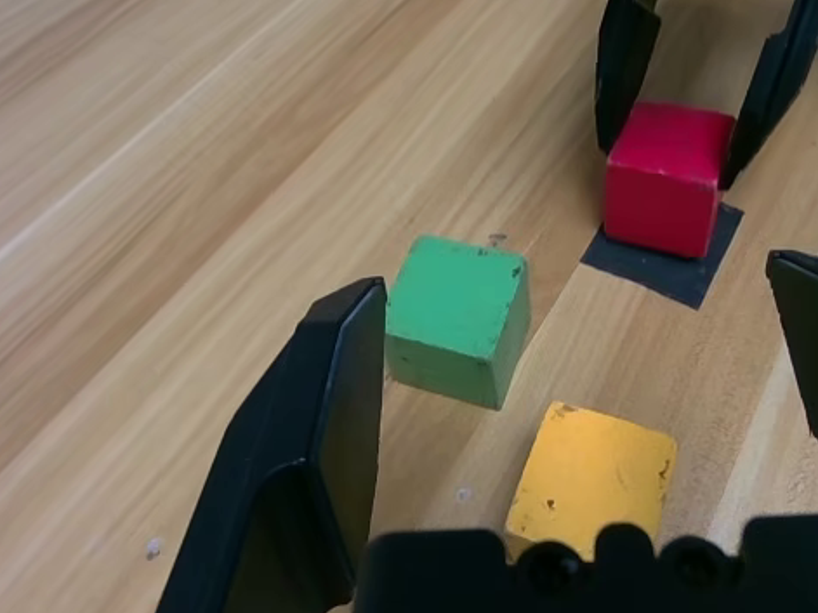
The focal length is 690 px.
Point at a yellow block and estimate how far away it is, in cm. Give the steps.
Pixel: (593, 474)
Opposite edges: (521, 472), (660, 520)
Size in the image = √((660 − 521)² + (520 − 472)²) = 147 px
Real size ≈ 3.9 cm
Distance from the camera = focal length × real size ÷ size in the image = 690 × 3.9 ÷ 147 = 18.3 cm
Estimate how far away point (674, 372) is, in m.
0.24
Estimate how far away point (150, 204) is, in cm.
31.2
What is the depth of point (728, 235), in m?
0.28
